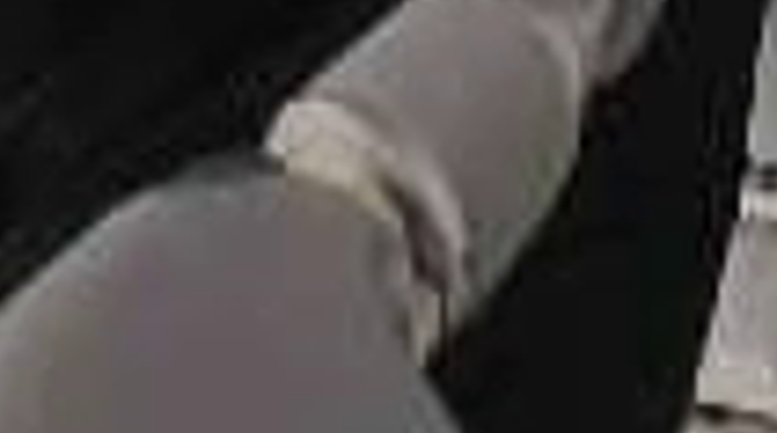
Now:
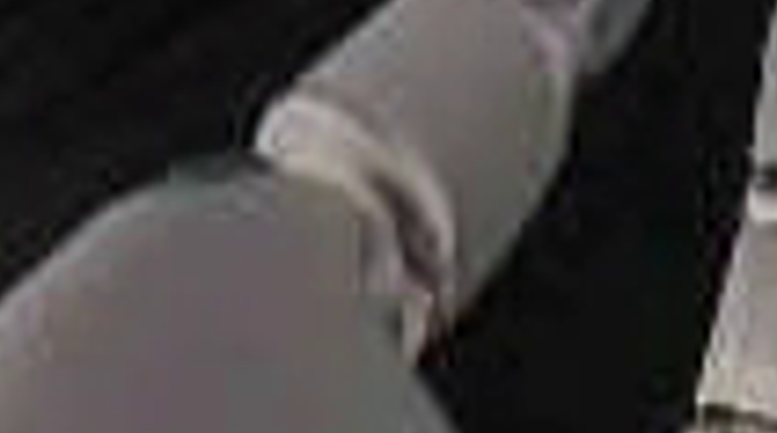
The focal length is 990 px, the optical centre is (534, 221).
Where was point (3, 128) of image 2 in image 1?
[44, 172]
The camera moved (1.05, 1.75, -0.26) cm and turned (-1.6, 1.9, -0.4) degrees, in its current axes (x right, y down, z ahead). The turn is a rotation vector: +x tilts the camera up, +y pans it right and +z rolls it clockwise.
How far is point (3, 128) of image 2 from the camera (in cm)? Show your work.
Match in image 1: (44, 172)
Lens distortion: too large to triangulate
Depth by eye ≈ 176.1 cm
